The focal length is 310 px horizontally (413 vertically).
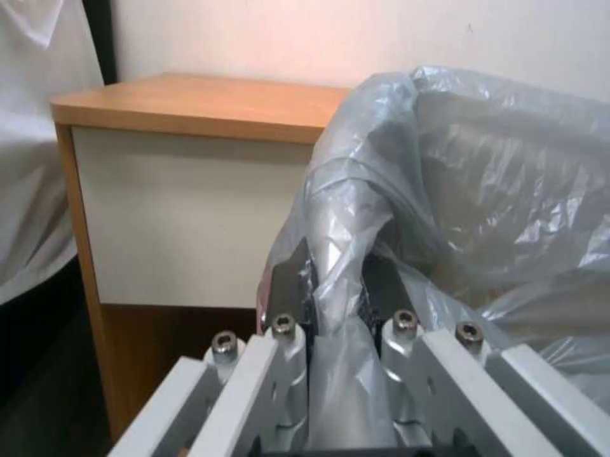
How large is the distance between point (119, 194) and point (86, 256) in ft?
0.224

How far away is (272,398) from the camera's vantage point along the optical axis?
3.37 inches

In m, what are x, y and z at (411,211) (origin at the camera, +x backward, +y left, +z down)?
(-0.159, -0.055, -0.008)

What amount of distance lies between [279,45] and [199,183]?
347mm

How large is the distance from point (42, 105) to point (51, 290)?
0.183 metres

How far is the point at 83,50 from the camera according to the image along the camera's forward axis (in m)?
0.444

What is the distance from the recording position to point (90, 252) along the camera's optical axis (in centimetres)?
32.2

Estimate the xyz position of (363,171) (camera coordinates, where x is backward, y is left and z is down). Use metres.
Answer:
(-0.139, -0.026, -0.021)

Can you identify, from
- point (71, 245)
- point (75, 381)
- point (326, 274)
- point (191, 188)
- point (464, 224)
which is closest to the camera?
point (326, 274)

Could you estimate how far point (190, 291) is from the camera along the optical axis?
344 mm

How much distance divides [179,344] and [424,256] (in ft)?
1.810

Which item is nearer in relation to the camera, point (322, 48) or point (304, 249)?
point (304, 249)

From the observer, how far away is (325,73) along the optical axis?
0.589m

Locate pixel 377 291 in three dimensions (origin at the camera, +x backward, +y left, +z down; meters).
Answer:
(-0.116, -0.027, 0.017)

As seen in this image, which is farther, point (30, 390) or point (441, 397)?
point (30, 390)

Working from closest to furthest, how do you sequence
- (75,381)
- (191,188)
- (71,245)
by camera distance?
1. (191,188)
2. (71,245)
3. (75,381)

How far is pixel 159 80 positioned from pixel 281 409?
1.558 ft

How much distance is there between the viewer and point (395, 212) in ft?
0.507

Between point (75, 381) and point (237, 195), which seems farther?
point (75, 381)

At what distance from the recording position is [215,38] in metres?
0.555

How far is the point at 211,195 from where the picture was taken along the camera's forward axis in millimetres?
311

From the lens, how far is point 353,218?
0.131m

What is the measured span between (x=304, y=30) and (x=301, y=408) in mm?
564
